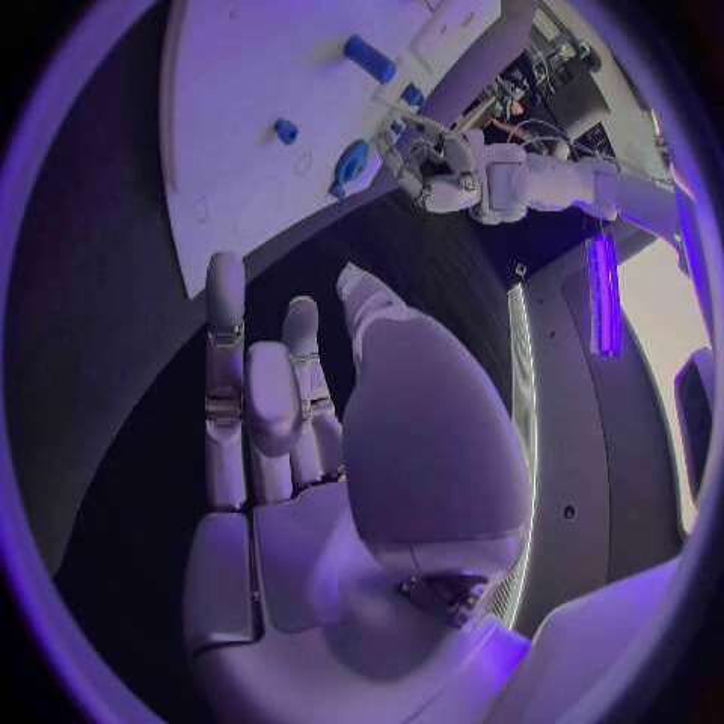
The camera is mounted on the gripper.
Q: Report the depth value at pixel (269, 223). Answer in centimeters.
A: 20.9 cm.
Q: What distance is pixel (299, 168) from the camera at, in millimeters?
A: 174 mm.
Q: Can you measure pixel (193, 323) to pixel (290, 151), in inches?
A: 8.1 in.
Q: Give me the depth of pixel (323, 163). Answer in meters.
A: 0.201 m.
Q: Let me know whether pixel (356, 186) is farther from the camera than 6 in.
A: Yes.
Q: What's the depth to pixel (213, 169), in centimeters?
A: 9.4 cm.
